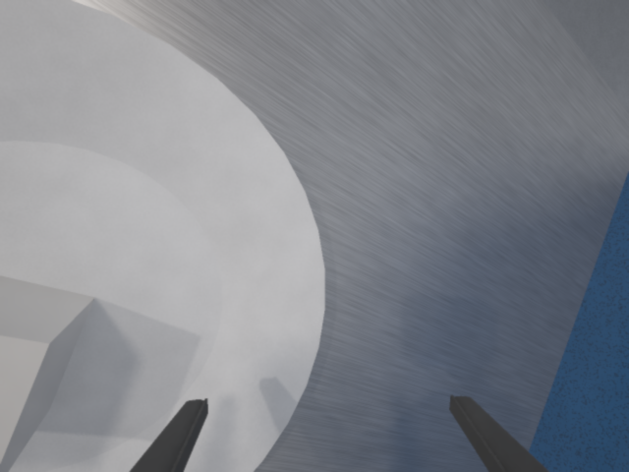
Input: Estimate how far from the lens the plate at pixel (152, 242) is. Give it in cm. A rough figure will do.
Output: It's roughly 16 cm from the lens.
Input: Please identify which of point (611, 326) and point (534, 60) is nearest the camera.
Output: Point (534, 60), I think.
Input: Are the camera and point (459, 385) separated by more than 52 cm? (Y/N)
Output: N
